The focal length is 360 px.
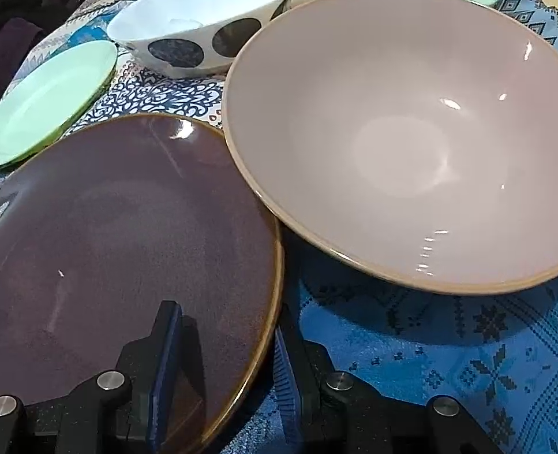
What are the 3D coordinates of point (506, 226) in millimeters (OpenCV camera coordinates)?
(83, 0, 110)

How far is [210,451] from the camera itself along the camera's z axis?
91 millimetres

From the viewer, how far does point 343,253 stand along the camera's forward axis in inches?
3.25

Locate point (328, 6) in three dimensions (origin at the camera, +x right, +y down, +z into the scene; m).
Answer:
(0.028, -0.105, 0.147)

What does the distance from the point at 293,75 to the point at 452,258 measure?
9.8 centimetres

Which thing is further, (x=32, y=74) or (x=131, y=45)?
(x=32, y=74)

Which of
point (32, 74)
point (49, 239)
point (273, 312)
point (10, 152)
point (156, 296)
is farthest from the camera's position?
point (32, 74)

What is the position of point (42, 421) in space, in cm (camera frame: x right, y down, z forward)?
(-5.0, 4.4, 5.7)

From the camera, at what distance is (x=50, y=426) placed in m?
0.057

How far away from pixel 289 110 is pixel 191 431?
0.400 ft

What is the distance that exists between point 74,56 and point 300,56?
0.298m

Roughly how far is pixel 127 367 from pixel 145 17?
26.6cm

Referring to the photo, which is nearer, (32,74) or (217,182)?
(217,182)

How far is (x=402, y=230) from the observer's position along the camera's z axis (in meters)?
0.129

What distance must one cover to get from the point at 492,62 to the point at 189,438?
0.190 meters

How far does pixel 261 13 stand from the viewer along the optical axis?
178 millimetres

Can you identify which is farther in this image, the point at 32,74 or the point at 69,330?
the point at 32,74

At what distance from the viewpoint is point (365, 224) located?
0.128 meters

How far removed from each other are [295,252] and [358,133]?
65 millimetres

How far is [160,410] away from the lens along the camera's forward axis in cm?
6.9

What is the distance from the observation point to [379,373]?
102 millimetres

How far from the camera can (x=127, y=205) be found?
154 millimetres

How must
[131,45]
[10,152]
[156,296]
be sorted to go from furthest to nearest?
[10,152] > [131,45] > [156,296]
